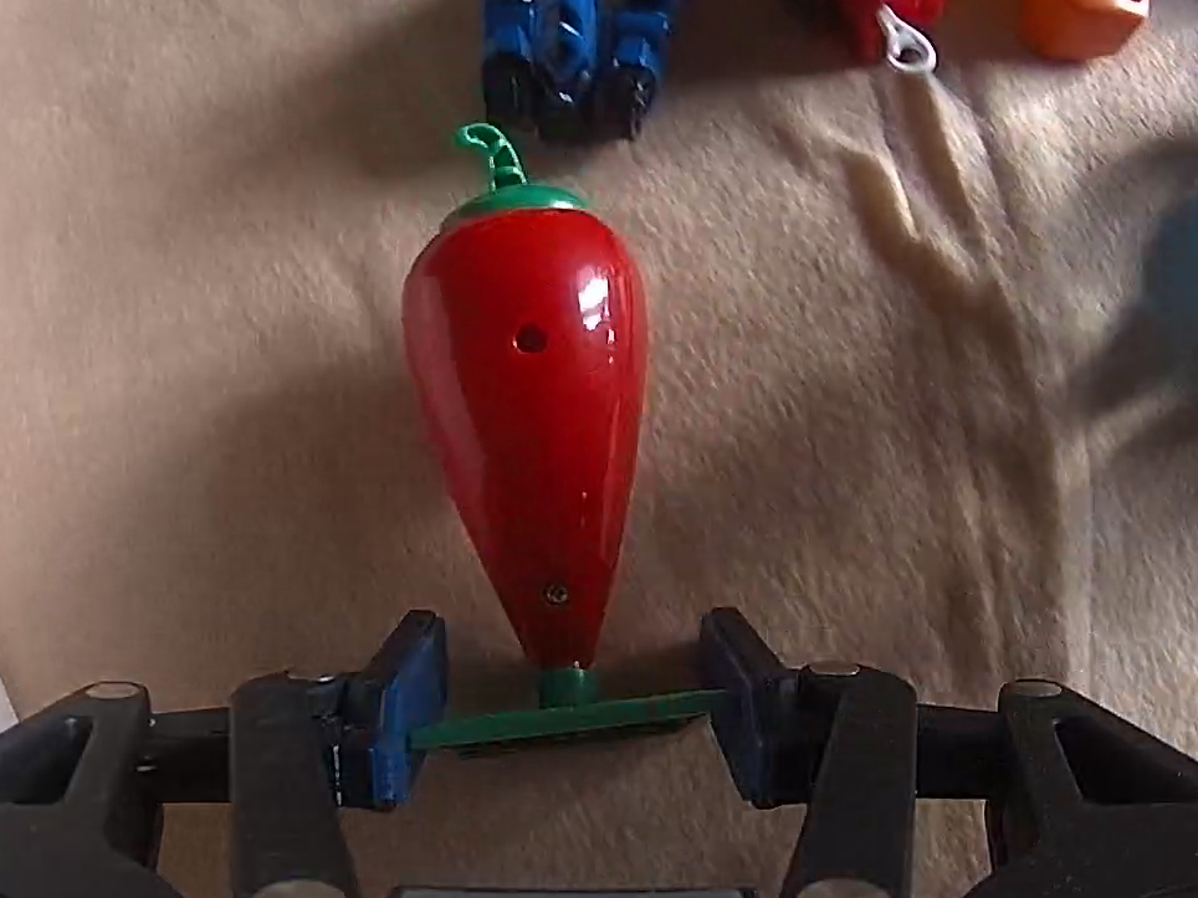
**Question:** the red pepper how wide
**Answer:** around 3.3 centimetres

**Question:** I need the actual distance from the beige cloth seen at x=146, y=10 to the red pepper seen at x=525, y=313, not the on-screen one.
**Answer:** around 17.3 centimetres

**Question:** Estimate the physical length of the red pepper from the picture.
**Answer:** around 7.5 centimetres

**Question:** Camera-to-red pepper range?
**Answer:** around 13.4 centimetres

